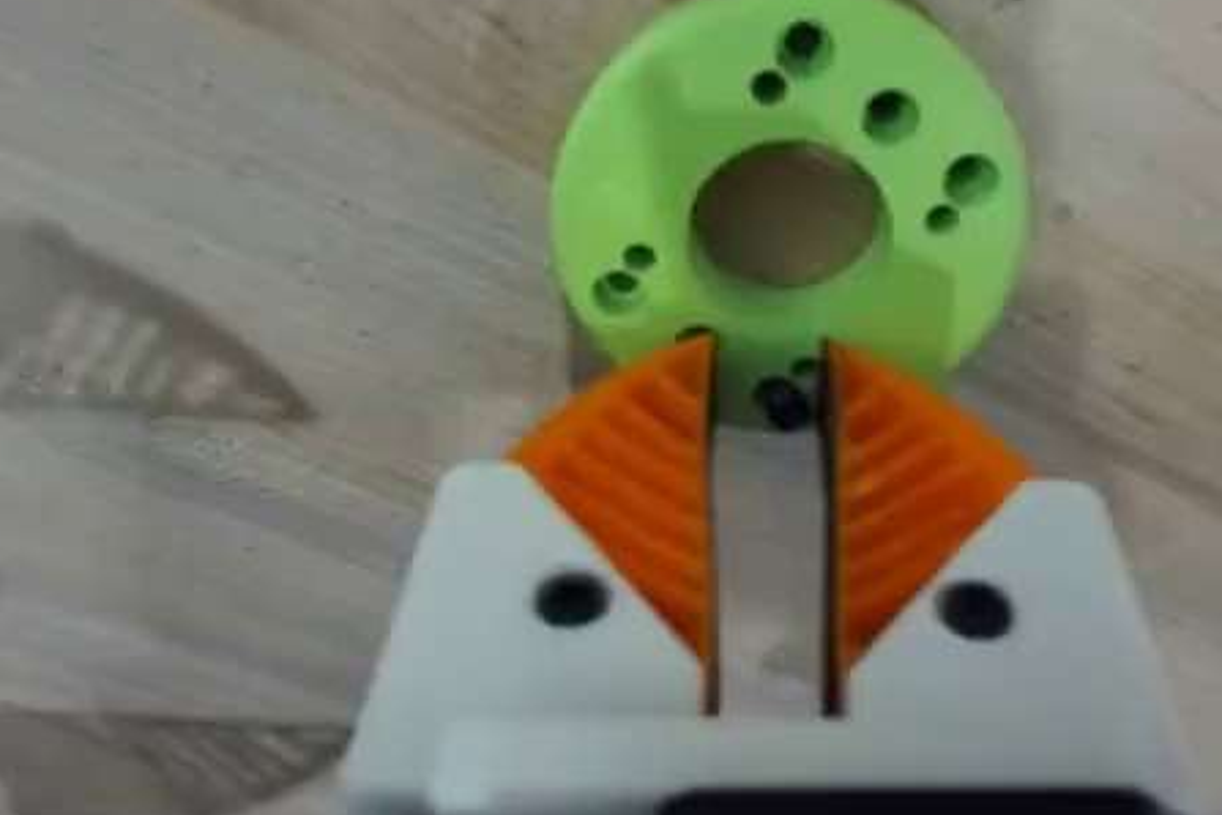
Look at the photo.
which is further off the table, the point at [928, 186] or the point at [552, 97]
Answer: point at [928, 186]
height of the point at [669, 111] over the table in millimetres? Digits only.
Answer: 19
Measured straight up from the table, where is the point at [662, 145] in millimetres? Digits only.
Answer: 19
